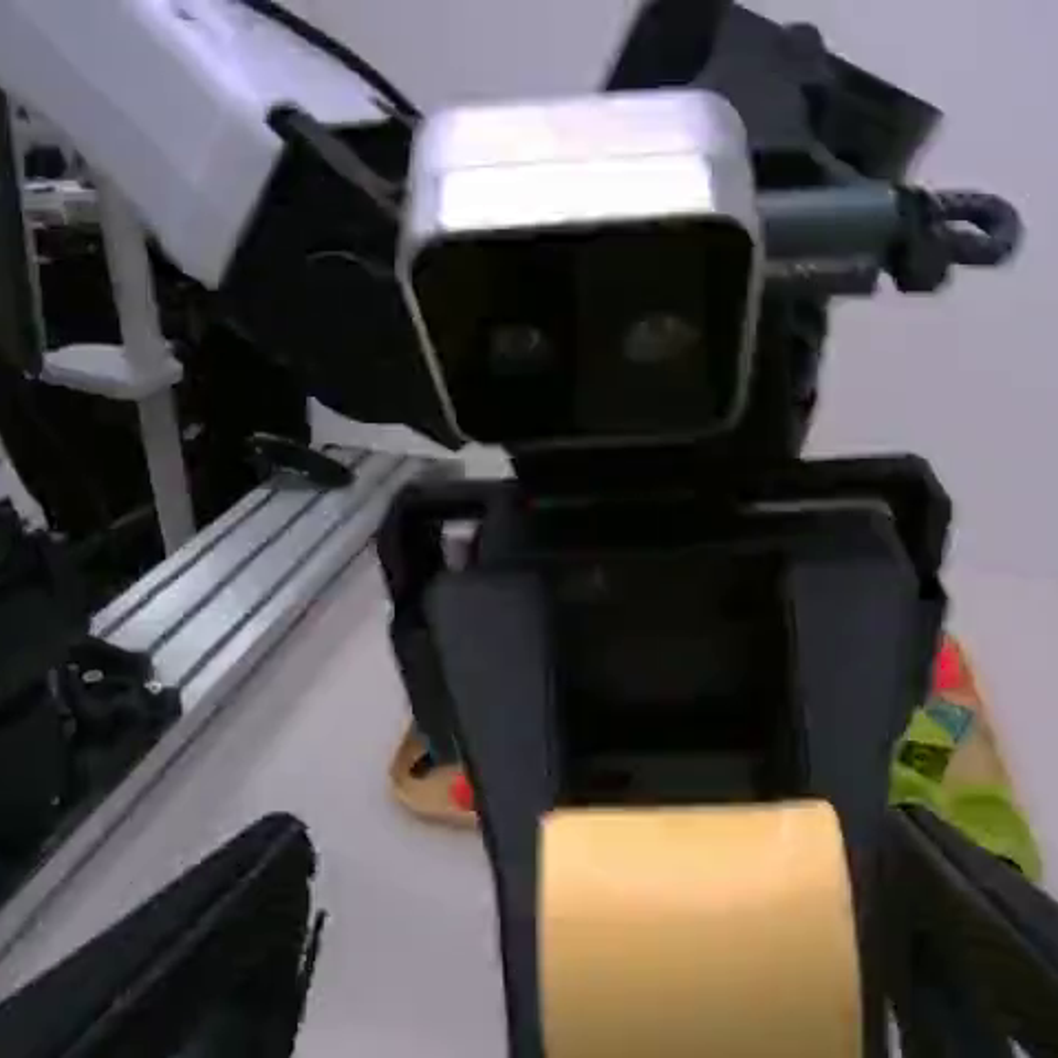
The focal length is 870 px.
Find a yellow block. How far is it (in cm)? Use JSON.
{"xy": [693, 924], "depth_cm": 8.5}
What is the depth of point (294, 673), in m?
0.61
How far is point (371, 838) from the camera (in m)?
0.49
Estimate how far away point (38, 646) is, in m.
0.39
